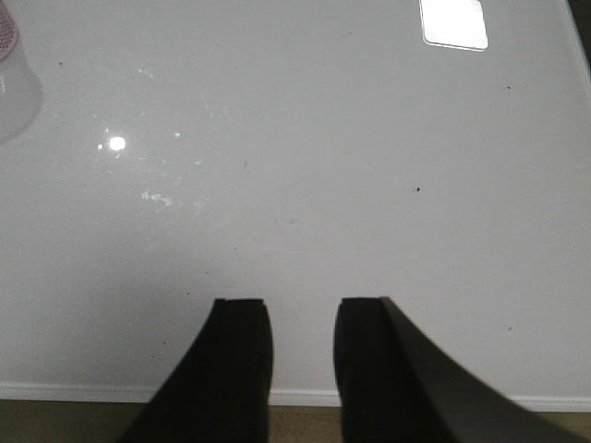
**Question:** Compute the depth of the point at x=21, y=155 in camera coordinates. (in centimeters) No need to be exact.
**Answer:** About 36 cm from the camera.

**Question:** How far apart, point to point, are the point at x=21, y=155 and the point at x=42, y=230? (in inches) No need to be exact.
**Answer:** I get 3 in.

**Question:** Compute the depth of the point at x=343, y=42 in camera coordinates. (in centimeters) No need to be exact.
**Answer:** Its depth is about 45 cm.

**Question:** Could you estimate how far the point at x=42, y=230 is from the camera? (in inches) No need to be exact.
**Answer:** 13 in or so.

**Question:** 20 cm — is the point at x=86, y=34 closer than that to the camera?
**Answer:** no

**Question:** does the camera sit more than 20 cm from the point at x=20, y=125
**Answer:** yes

